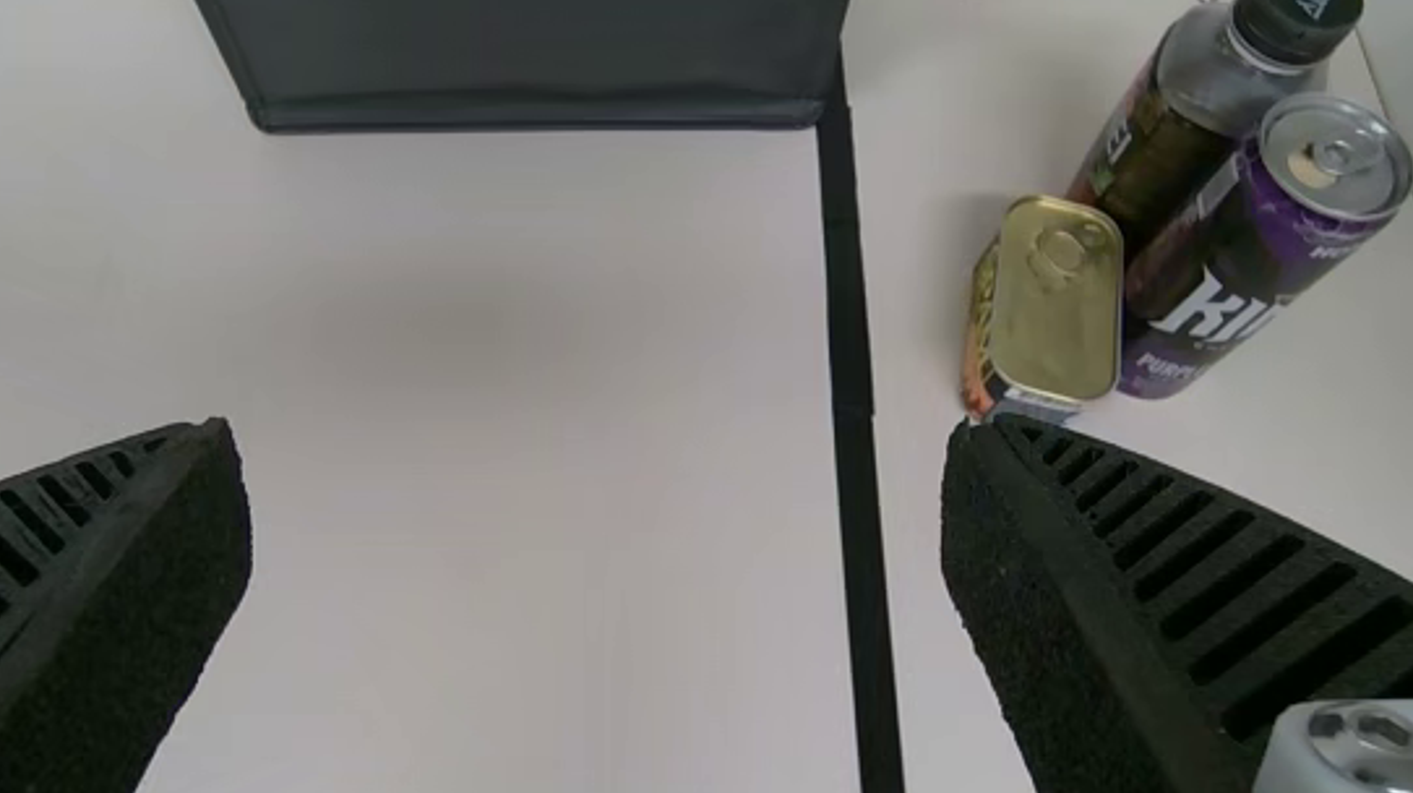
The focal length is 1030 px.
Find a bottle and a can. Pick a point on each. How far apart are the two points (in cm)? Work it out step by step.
Bottle: pixel (1255, 53), depth ≈ 38.4 cm
Can: pixel (1325, 173), depth ≈ 35.5 cm
Difference in the image plane ≈ 5.2 cm
Depth difference = 38.4 - 35.5 = 2.9 cm
Total distance = √(difference in the image plane² + depth difference²) = √(5.2² + 2.9²) = 6.0 cm
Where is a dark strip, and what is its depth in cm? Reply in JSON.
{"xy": [838, 178], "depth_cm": 52.6}
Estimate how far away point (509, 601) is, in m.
0.427
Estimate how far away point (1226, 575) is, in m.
0.082
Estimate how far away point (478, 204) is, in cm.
50.8
